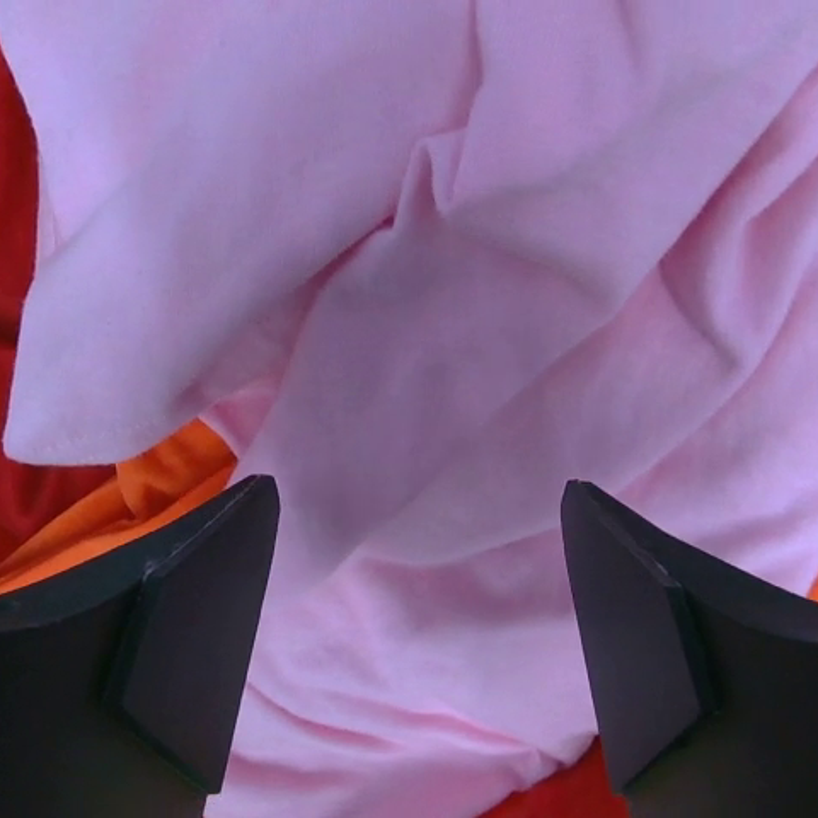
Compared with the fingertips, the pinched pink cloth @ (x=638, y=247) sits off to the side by 1.6 inches to the right.
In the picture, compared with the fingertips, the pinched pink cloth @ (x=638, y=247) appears higher.
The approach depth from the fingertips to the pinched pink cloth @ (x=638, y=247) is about 0.7 inches.
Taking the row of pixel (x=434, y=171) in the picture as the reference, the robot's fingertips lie below it.
